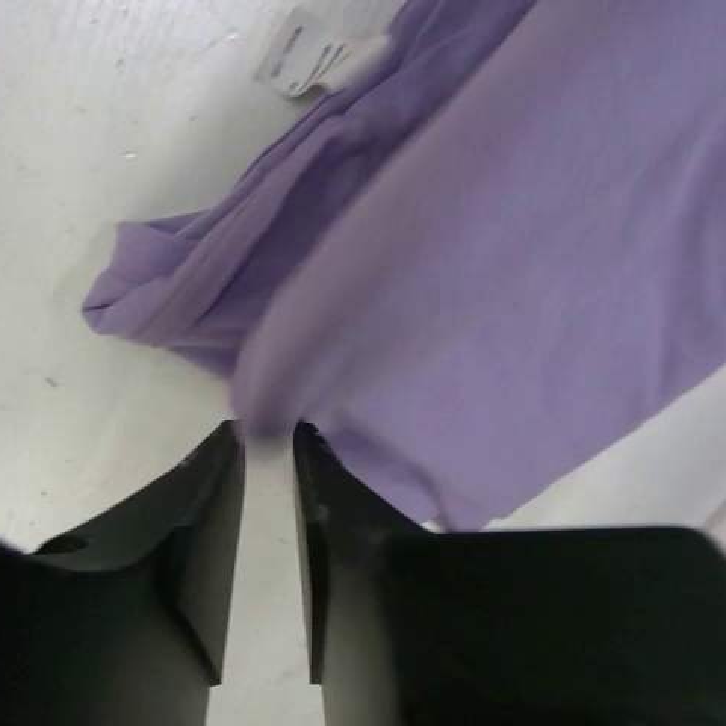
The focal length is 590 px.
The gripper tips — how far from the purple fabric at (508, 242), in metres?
0.102
